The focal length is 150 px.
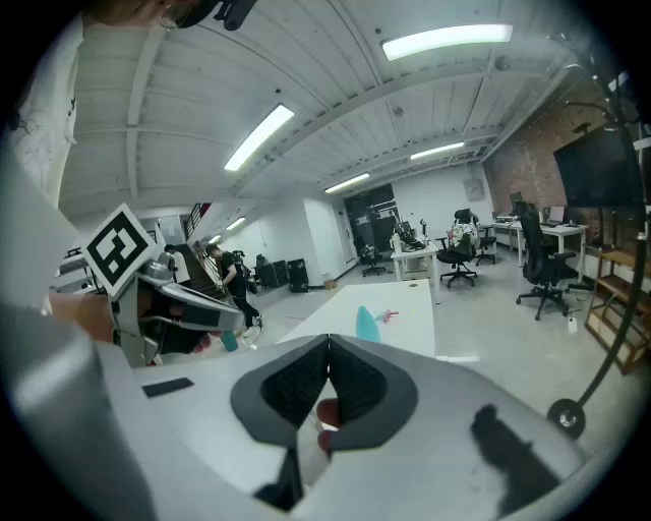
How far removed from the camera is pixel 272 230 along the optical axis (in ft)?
14.486

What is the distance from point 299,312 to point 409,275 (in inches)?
90.31

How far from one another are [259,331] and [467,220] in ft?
12.808

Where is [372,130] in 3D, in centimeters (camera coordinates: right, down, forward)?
(82.4, -249.9, 236.4)

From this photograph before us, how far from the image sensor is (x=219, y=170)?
2.307m

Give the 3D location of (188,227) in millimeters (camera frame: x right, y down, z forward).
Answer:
(-4470, -1064, 3792)

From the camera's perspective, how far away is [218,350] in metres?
1.807

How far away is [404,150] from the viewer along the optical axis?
9.901ft

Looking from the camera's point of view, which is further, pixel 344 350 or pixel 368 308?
pixel 368 308

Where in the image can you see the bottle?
(365,322)

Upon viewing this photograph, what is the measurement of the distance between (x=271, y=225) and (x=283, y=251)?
35.90 inches

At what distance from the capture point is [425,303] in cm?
65.4

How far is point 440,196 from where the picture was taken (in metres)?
3.951

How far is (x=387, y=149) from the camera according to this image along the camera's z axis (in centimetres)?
311.7

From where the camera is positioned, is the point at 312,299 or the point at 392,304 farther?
the point at 312,299

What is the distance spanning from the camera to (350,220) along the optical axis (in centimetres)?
519.6

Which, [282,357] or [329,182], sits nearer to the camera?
[282,357]

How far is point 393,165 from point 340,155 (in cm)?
178.7
